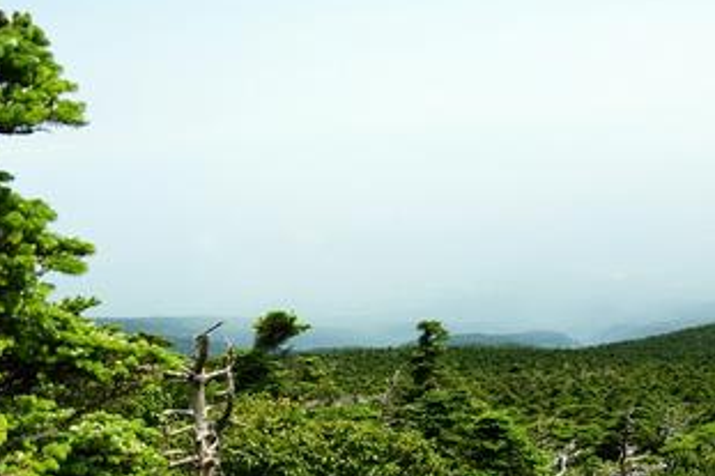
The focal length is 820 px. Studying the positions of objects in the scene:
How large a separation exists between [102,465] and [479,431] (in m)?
14.8

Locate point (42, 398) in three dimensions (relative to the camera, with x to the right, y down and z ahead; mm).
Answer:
(-3102, 1587, 7838)

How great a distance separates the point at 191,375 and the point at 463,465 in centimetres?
1268

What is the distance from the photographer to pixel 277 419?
15.1m

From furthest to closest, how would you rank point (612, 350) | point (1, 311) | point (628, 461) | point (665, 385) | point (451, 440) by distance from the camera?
point (612, 350)
point (665, 385)
point (451, 440)
point (628, 461)
point (1, 311)

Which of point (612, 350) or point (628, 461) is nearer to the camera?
point (628, 461)

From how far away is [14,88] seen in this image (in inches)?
256

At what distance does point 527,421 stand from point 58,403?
28002 mm

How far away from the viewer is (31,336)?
734 centimetres

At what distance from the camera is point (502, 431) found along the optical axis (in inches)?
827

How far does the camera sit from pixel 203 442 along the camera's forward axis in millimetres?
9600

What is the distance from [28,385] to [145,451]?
1340 millimetres

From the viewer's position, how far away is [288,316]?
53.4ft

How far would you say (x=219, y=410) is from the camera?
17737mm

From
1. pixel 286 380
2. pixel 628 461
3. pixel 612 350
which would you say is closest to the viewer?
pixel 628 461

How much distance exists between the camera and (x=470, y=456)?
21005mm

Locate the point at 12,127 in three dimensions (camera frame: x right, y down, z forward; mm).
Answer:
(-2786, -876, 6648)

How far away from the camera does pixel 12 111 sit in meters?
6.15

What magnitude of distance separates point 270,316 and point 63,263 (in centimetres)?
896

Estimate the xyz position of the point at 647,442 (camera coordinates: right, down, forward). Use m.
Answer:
(10.27, 7.33, 29.22)

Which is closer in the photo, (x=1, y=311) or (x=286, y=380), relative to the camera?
(x=1, y=311)

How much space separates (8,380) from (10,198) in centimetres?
204
